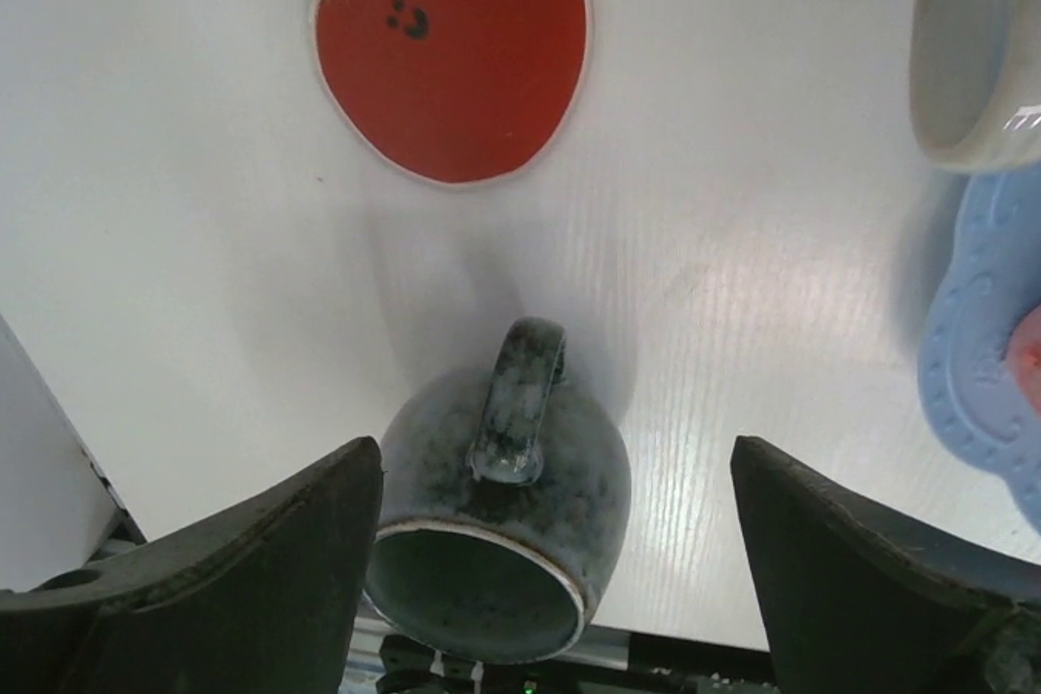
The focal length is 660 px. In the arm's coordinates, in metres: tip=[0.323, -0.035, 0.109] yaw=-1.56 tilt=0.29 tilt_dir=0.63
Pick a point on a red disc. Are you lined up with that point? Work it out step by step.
Red disc: at (453, 73)
Going straight down, the gripper lands at: (607, 254)
Offset right in the image ≈ -0.047 m
Offset up in the image ≈ 0.058 m
Image right, in the arm's axes = (cos(yaw), sin(yaw)) = (cos(-1.56), sin(-1.56)) = (0.011, -1.000)
Image up, in the arm's axes = (-sin(yaw), cos(yaw)) = (1.000, 0.011)
Move = offset right × image right + offset up × image up = -0.047 × (0.011, -1.000) + 0.058 × (1.000, 0.011) = (0.057, 0.048) m
Goal = tip + move = (0.323, -0.035) + (0.057, 0.048) = (0.380, 0.013) m
Distance to move = √(0.057² + 0.048²) = 0.075 m
Lined up (within 0.02 m)? 0.075 ≥ 0.02, so no
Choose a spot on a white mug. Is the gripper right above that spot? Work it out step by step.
White mug: at (1010, 57)
Going straight down, the gripper lands at: (607, 254)
Offset right in the image ≈ 0.071 m
Offset up in the image ≈ 0.081 m
Image right, in the arm's axes = (cos(yaw), sin(yaw)) = (cos(-1.56), sin(-1.56)) = (0.011, -1.000)
Image up, in the arm's axes = (-sin(yaw), cos(yaw)) = (1.000, 0.011)
Move = offset right × image right + offset up × image up = 0.071 × (0.011, -1.000) + 0.081 × (1.000, 0.011) = (0.082, -0.070) m
Goal = tip + move = (0.323, -0.035) + (0.082, -0.070) = (0.405, -0.105) m
Distance to move = √(0.082² + (-0.070)²) = 0.108 m
Lined up (within 0.02 m)? 0.108 ≥ 0.02, so no
